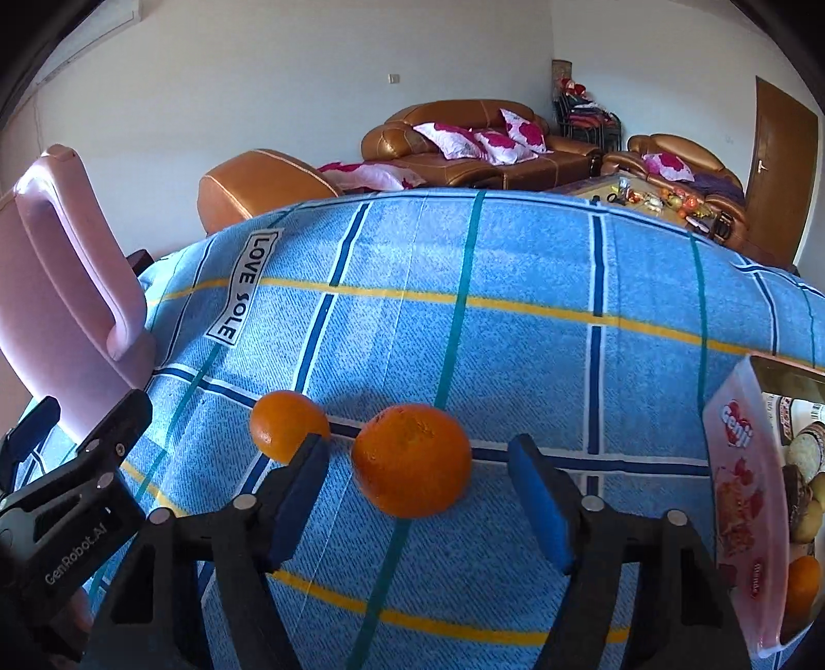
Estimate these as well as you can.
Operator: Work out how far the blue checked cloth is from the camera's viewpoint. Answer in centimetres.
Robot: ~15.3 cm
Operator: Find the distance between the big orange at [411, 454] and the camera. Answer in centimetres.
Robot: ~10.5 cm
Operator: Let me check the distance from the big orange at [411, 454] to the blue checked cloth at [582, 327]. Answer in centimetres.
Robot: ~11.4 cm
Operator: Hey, how wide's the big orange at [411, 454] (centimetres)?
Robot: ~4.4 cm
